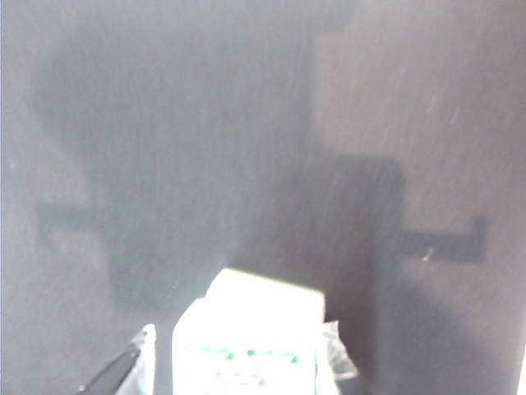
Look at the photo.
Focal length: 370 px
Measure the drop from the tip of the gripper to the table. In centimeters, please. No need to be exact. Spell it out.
Seven centimetres
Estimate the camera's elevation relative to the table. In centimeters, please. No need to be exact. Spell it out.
Fifteen centimetres
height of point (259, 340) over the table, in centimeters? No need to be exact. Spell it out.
Four centimetres
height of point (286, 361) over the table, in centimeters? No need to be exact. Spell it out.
Four centimetres
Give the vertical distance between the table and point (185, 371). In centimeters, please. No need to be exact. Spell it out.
Four centimetres
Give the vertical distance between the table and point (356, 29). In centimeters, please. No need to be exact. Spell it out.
Zero centimetres
